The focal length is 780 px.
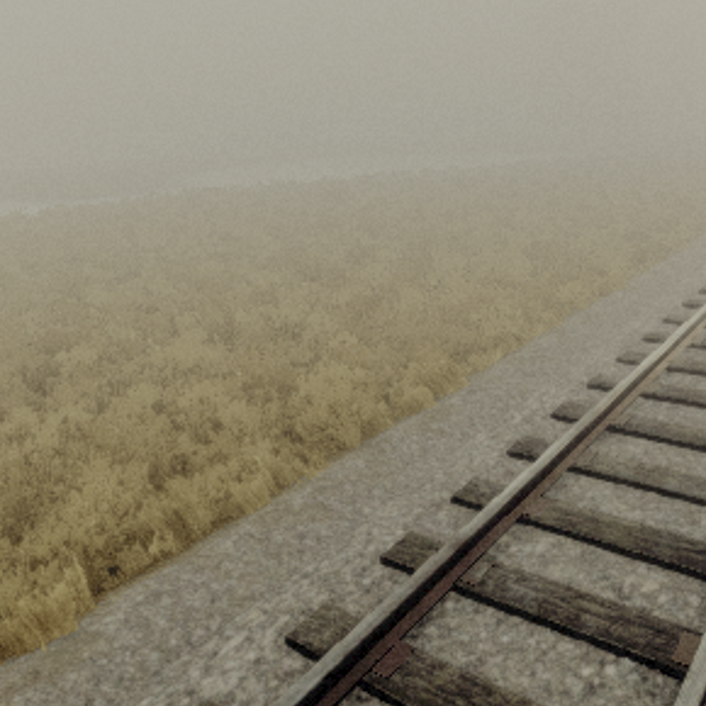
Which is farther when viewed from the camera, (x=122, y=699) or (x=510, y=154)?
(x=510, y=154)

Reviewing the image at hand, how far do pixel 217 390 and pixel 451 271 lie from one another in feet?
28.8

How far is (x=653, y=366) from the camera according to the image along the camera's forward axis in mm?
9718

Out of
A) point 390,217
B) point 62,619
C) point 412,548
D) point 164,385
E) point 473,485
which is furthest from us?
point 390,217

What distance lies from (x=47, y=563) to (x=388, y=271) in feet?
36.4

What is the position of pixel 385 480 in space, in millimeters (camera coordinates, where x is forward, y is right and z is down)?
(7574, 236, 1068)

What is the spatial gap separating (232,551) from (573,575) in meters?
2.44

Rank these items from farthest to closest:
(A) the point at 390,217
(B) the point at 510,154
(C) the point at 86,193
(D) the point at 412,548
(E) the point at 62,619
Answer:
(B) the point at 510,154
(C) the point at 86,193
(A) the point at 390,217
(D) the point at 412,548
(E) the point at 62,619

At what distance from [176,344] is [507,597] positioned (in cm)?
680

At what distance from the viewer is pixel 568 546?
630 cm

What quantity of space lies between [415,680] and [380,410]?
4.50m

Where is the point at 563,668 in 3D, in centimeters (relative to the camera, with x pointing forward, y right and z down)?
(506, 112, 168)

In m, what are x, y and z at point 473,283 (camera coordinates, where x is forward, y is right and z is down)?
(15.56, 2.24, -1.47)

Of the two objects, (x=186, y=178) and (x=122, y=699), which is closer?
(x=122, y=699)

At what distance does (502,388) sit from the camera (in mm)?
9889

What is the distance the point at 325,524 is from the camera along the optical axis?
681 centimetres

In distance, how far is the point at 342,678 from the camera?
4.77 metres

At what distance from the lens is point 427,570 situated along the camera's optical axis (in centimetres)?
550

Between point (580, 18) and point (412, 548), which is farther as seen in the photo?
point (580, 18)
